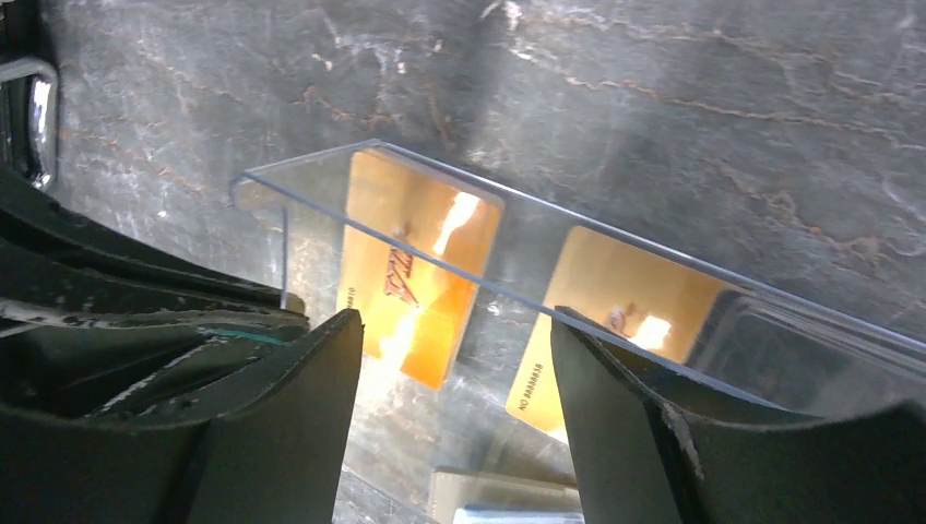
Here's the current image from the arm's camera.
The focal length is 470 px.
To line up with the gold card at pixel (416, 204), the gripper must shift left.
In the gripper's forward direction, the gap from the tips to the gold card at pixel (416, 204) measures 1.8 inches.
